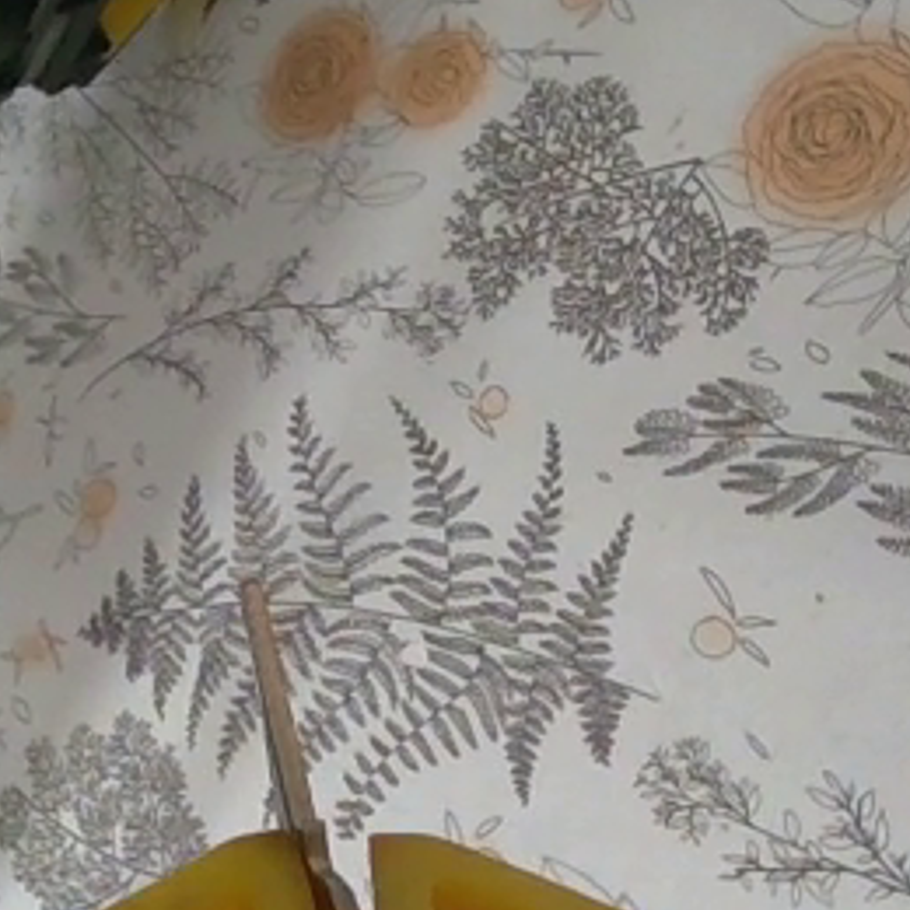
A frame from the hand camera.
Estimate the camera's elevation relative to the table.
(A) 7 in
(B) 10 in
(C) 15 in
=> B
